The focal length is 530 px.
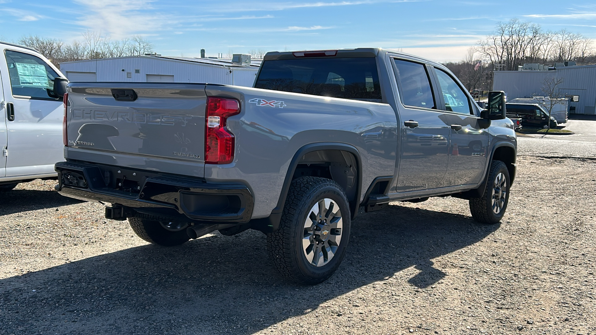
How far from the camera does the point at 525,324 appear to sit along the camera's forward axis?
371 centimetres

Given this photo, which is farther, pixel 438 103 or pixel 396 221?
pixel 396 221

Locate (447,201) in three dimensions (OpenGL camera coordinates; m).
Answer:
(2.43, -0.55, -8.52)

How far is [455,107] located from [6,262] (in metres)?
4.83

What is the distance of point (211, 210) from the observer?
3.58 metres

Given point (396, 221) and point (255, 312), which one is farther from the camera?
point (396, 221)

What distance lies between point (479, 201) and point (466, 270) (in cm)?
197

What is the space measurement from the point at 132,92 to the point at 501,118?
14.3 ft

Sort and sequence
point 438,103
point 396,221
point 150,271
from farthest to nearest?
point 396,221
point 438,103
point 150,271

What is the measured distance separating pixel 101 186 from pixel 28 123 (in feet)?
10.0

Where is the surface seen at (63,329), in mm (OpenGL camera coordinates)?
(-1490, -1029, -3340)

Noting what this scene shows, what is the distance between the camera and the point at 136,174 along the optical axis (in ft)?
12.8

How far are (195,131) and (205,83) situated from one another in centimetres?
33

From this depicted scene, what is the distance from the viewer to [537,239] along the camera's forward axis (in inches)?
238

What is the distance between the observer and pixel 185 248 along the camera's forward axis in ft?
17.4

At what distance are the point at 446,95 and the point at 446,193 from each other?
3.62 feet

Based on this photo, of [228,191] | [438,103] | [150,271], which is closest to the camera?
[228,191]

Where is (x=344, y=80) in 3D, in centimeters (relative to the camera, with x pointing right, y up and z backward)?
(46, 88, -532)

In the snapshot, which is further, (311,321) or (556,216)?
(556,216)

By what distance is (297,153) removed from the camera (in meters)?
3.94

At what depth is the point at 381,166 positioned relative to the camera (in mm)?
4805

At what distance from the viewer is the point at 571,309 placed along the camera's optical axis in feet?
13.1

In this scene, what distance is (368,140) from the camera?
4.59 meters
